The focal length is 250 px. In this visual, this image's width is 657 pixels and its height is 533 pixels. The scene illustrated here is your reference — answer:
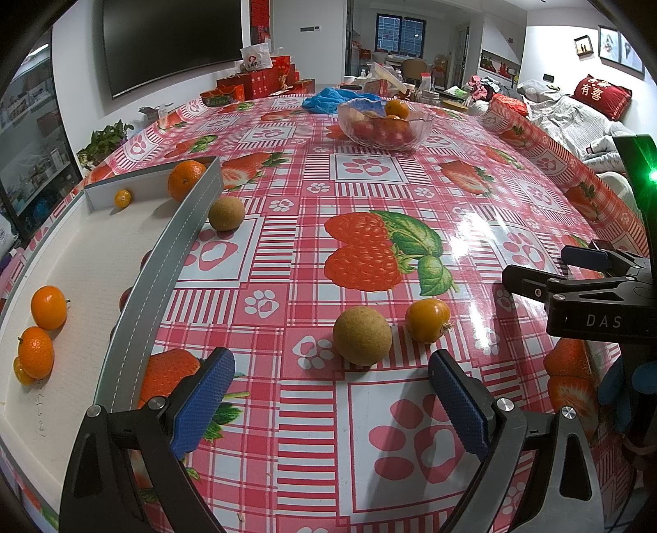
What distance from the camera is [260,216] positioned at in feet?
0.62

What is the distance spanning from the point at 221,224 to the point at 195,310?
6.7 cm

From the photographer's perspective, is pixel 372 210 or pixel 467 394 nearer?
pixel 467 394

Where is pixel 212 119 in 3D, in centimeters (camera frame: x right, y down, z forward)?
(-25.8, -35.2, 42.5)

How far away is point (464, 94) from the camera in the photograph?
1.78 meters

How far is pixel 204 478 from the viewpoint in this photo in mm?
77

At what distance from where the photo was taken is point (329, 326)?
0.13m

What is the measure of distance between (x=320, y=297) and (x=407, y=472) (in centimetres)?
10.3

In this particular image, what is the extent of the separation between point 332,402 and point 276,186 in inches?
7.37

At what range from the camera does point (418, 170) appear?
0.25 meters

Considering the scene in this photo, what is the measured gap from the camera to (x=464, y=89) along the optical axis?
1.91 m

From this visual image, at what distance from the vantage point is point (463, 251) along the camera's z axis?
6.69 inches

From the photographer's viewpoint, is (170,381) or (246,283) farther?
(246,283)

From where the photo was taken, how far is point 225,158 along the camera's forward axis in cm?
26.8

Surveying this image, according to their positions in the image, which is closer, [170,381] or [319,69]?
[170,381]

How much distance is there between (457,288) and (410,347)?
0.183 ft

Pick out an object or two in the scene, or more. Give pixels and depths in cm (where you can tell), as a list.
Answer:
- small orange fruit [428, 315]: 11.3 cm
- tan round fruit [361, 335]: 10.4 cm
- white tray [82, 262]

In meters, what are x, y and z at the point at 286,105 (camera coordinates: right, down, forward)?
(-0.099, -0.388, 0.459)
